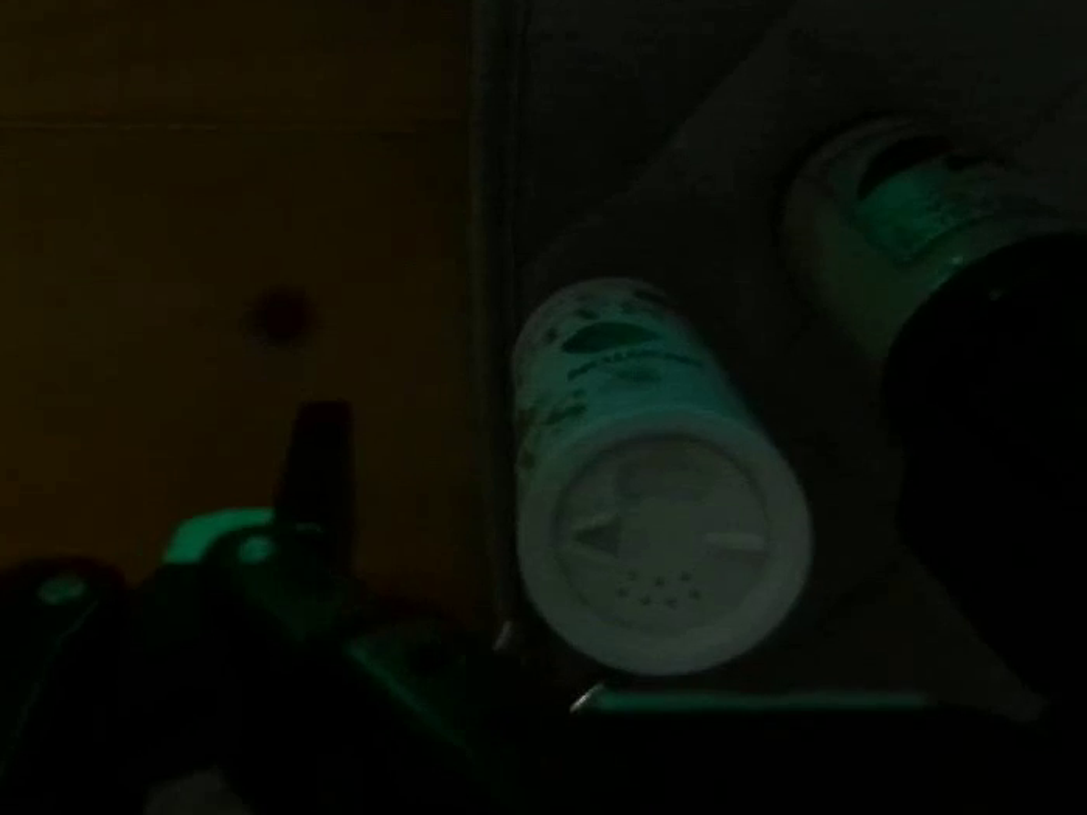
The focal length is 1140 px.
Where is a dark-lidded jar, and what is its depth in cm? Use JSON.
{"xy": [1070, 367], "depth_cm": 15.9}
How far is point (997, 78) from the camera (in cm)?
23.2
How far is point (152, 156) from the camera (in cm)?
24.8
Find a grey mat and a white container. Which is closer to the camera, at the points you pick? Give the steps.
Grey mat: at (744, 0), depth: about 23.0 cm
White container: at (665, 545), depth: about 16.3 cm
Comparison: 16.3 < 23.0
Closer: white container
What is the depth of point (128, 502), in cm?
26.8
